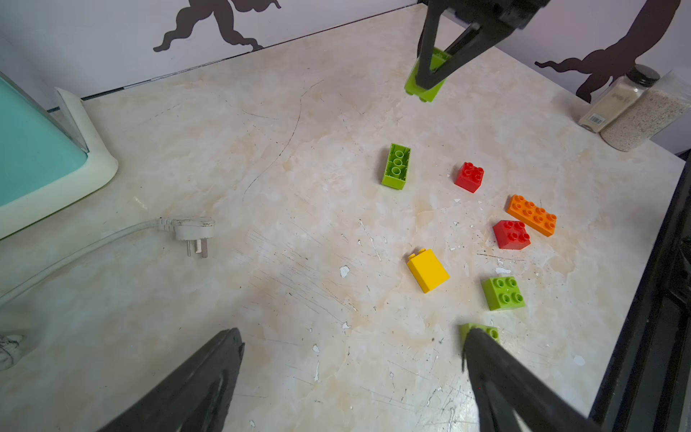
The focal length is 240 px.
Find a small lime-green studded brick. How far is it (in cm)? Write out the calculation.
Position in the image: (500, 288)
Endpoints: (486, 298), (518, 289)
Size in pixels = sqrt((518 - 486)^2 + (298 - 289)^2) = 33 px
Actual size: about 3.7 cm
Depth = focal length * actual size / size in pixels = 240 * 3.7 / 33 = 26.9 cm
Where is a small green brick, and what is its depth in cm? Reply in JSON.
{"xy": [399, 153], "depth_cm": 36.6}
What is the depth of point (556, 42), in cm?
58.5
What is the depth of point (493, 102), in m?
0.497
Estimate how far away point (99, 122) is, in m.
0.353
